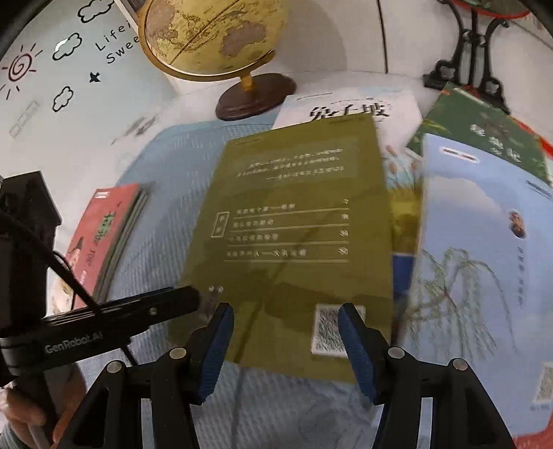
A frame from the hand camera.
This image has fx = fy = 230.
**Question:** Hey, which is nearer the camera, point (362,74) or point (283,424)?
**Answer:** point (283,424)

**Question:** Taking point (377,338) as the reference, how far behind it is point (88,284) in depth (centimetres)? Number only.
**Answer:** 13.4

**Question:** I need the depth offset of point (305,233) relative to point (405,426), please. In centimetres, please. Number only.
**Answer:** 11.8

